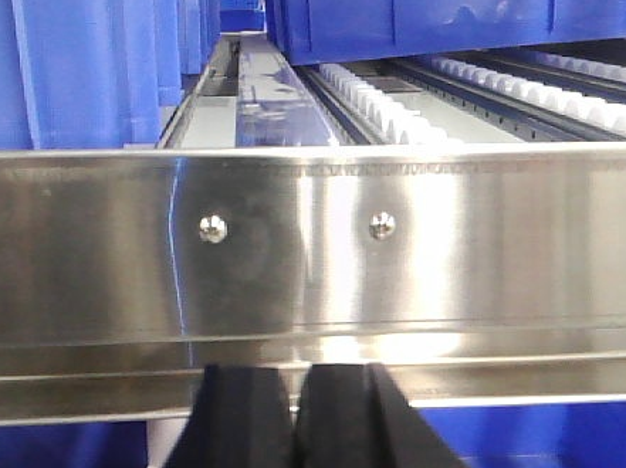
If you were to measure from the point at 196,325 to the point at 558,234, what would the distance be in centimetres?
12.9

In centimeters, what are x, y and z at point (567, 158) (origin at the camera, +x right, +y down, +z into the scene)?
(8.4, -2.5, 23.5)

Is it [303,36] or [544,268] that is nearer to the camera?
[544,268]

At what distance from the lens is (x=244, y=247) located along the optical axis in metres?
0.239

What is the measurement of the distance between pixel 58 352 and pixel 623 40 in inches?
32.87

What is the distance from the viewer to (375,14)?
78.5 centimetres

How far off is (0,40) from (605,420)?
817 mm

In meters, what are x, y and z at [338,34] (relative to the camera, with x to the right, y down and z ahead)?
(0.029, -0.225, 0.788)

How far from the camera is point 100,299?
235 millimetres

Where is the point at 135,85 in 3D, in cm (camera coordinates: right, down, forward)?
(-6.9, -5.7, 26.8)

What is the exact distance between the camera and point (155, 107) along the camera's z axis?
0.927 ft

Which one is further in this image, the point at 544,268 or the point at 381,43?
the point at 381,43

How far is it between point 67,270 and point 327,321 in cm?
9.0

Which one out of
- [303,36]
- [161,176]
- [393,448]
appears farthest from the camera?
[303,36]

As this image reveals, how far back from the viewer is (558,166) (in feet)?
0.776

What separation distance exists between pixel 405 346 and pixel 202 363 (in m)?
0.073

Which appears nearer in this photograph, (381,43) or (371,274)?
(371,274)

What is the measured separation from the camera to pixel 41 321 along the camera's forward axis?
0.778 feet

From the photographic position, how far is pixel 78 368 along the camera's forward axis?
0.246m

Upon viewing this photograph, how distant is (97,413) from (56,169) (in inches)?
3.51

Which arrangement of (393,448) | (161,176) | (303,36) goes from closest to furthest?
1. (393,448)
2. (161,176)
3. (303,36)

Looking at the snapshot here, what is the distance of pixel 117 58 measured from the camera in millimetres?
253

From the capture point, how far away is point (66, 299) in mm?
235
